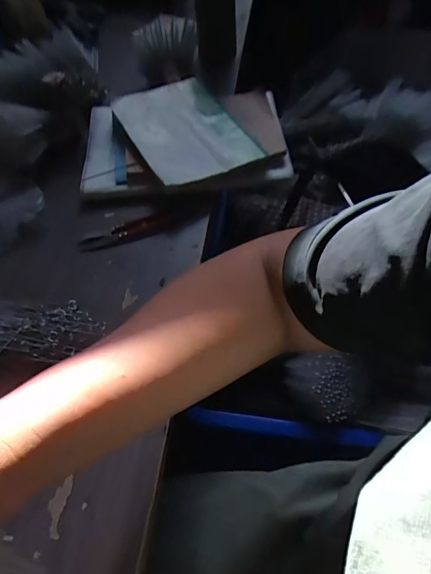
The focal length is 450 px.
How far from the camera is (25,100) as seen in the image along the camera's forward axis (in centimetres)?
55.6

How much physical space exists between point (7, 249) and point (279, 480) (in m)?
0.383

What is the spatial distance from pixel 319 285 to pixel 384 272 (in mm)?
45

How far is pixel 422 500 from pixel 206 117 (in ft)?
1.718

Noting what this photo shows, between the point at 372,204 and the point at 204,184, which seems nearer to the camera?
the point at 372,204

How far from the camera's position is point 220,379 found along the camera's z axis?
1.012ft

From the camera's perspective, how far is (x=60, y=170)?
0.593 meters

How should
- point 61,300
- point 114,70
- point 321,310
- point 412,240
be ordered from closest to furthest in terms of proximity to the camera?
point 412,240 → point 321,310 → point 61,300 → point 114,70

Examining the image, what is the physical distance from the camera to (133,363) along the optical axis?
0.268 m

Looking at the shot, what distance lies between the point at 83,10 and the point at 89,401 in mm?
799

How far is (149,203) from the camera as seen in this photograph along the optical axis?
20.40 inches

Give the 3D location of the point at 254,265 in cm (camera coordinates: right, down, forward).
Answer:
(2.8, -1.5, 31.7)

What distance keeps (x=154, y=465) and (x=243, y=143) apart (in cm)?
38.4

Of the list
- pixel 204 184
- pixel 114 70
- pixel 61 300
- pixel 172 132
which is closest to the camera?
pixel 61 300

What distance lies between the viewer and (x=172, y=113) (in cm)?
60.0

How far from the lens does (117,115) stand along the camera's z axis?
0.591m

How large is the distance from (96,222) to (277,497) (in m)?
0.353

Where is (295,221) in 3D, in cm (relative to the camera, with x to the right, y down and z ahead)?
(12.0, -9.8, 67.2)

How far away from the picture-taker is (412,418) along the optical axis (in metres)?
0.492

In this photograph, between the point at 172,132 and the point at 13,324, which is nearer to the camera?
the point at 13,324

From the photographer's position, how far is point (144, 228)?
19.98 inches

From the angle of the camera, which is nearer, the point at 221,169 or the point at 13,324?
the point at 13,324

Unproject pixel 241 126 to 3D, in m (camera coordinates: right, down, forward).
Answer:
(0.032, -0.203, 0.571)
